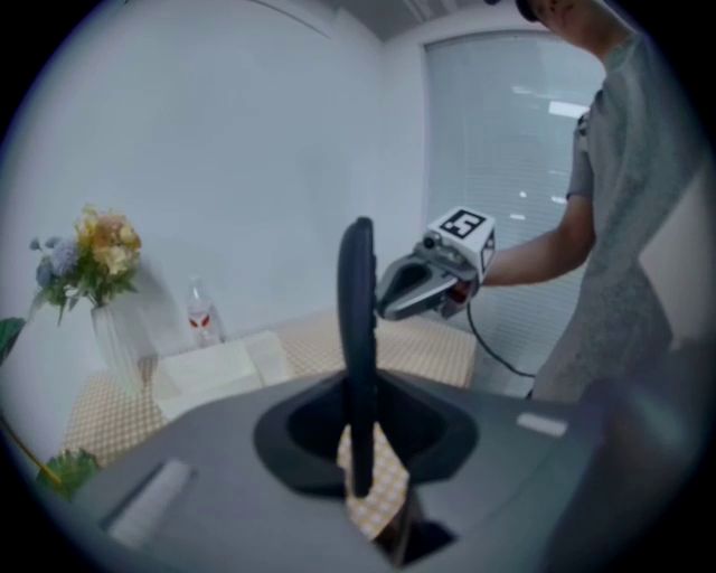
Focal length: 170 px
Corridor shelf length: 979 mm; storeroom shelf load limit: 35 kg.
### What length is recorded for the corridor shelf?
The corridor shelf is recorded as 979 mm long.

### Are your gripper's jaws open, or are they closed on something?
They are closed on a long, dark object.

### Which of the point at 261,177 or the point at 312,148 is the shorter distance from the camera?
point at 261,177

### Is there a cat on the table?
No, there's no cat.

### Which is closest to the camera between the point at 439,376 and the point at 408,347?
point at 439,376

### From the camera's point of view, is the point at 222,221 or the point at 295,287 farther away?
point at 295,287

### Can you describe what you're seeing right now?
I see a long, dark object in front of me, a table with a checked cloth, a vase of flowers and a plastic bottle against a pale wall, and a person in grey on the right using another hand-held gripper.

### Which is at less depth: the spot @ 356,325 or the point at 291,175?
spot @ 356,325

